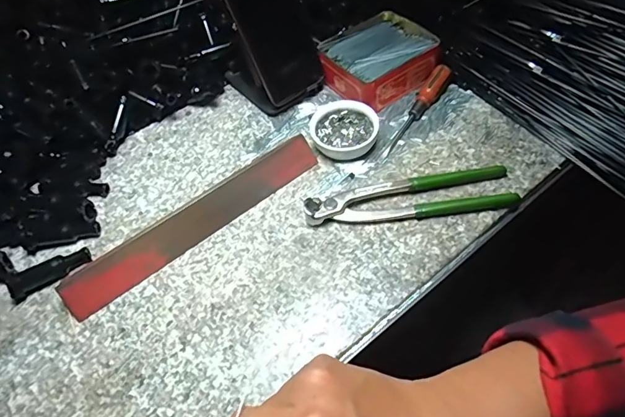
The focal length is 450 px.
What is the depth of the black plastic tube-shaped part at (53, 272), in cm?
40.6
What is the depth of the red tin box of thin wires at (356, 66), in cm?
55.1
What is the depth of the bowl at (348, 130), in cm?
48.9
